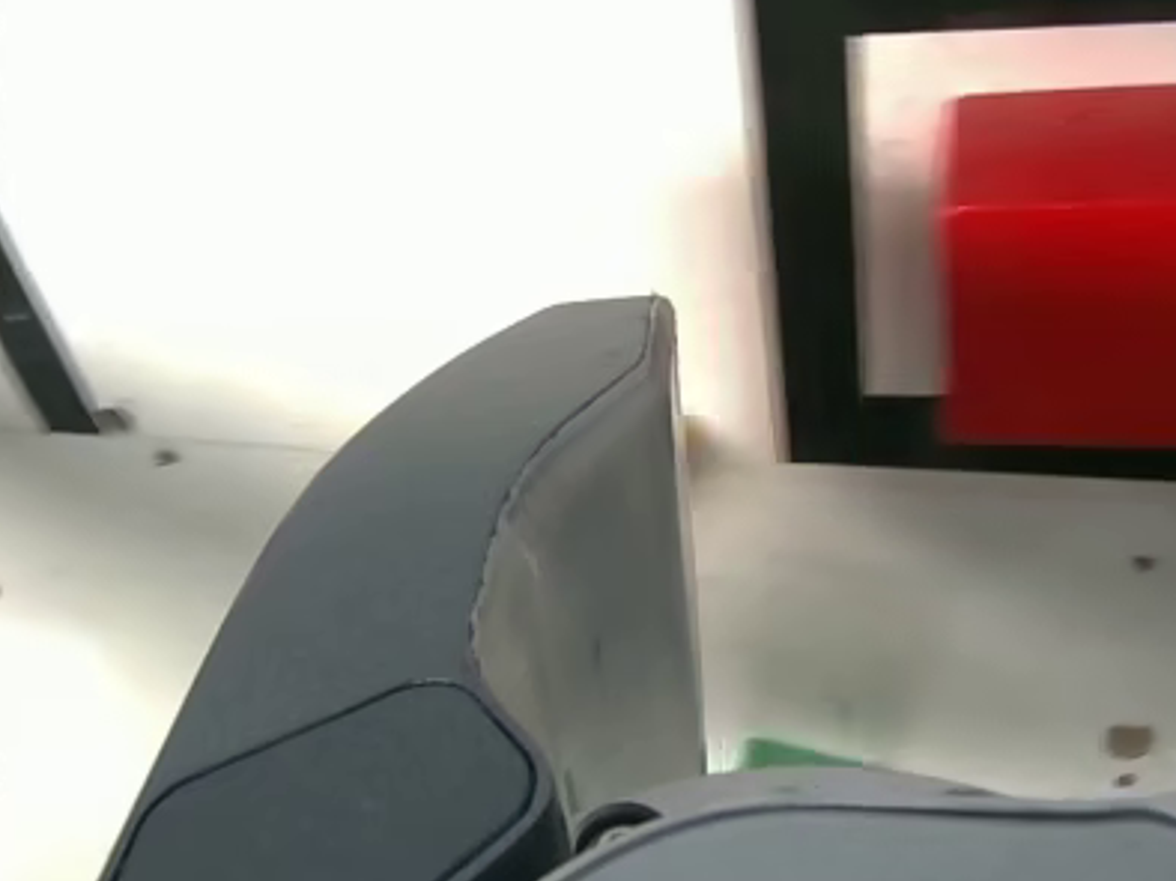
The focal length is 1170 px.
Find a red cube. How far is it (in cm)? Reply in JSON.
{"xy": [1099, 219], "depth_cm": 15.4}
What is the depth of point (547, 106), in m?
0.207
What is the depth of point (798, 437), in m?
0.237
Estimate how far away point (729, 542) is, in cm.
25.9
